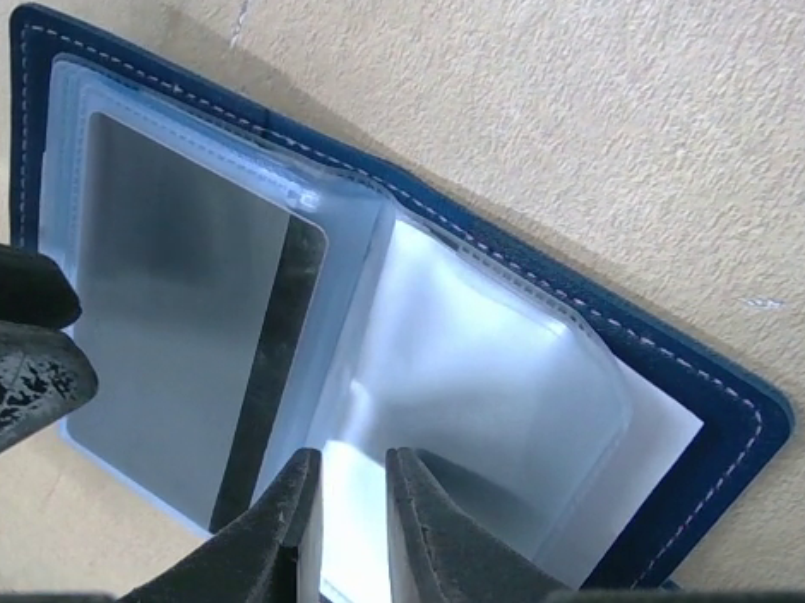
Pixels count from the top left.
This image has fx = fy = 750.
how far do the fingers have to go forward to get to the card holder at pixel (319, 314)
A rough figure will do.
13 millimeters

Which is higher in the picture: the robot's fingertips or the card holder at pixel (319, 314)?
the card holder at pixel (319, 314)

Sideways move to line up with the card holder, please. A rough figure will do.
6 millimeters to the left

